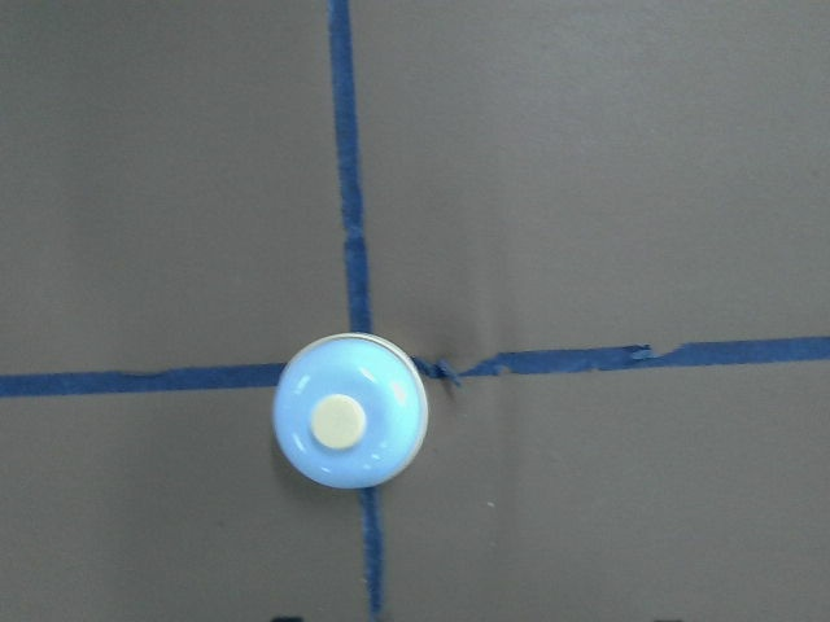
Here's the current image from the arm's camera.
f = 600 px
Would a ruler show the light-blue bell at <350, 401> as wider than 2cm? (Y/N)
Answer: Y
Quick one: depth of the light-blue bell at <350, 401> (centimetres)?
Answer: 22.7
